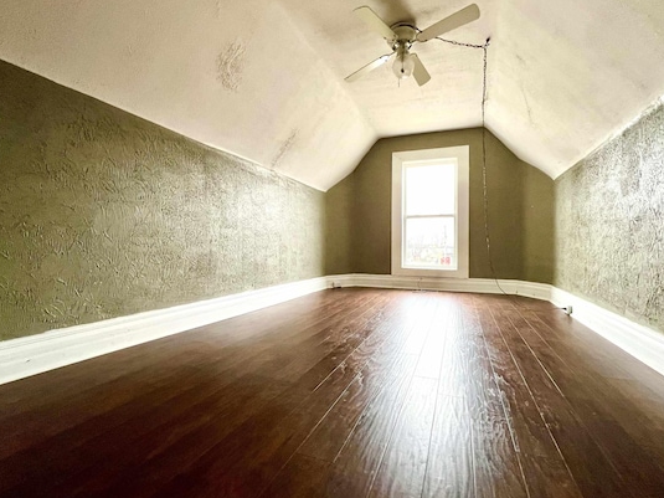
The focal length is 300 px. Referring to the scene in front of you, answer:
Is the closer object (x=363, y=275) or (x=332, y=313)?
(x=332, y=313)

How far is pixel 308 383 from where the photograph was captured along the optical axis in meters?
1.43

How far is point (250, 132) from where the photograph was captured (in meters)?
2.79

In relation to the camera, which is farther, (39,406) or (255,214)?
(255,214)

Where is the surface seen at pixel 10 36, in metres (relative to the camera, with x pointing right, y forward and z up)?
(-1.47, 1.44, 0.97)

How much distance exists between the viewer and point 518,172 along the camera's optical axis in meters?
4.04

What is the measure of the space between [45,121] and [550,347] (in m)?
3.21

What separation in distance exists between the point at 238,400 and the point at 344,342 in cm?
92

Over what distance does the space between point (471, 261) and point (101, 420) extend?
13.9ft

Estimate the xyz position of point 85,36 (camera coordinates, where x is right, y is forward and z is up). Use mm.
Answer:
(-1244, 1575, 1074)

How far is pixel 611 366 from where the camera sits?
62.9 inches

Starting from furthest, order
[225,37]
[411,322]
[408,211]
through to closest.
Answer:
[408,211] > [411,322] > [225,37]

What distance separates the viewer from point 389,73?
113 inches

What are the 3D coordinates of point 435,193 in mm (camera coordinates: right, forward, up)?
(1592, 4608, 858)

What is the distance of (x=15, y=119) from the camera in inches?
60.7

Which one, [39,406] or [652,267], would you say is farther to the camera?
[652,267]

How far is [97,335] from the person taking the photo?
6.10 feet

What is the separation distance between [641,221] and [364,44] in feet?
7.44

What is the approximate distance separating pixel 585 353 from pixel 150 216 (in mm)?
2967

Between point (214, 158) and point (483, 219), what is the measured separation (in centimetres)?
353

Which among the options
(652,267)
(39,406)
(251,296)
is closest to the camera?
(39,406)

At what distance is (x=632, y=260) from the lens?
1.88 m

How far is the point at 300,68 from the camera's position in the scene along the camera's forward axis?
8.42 feet
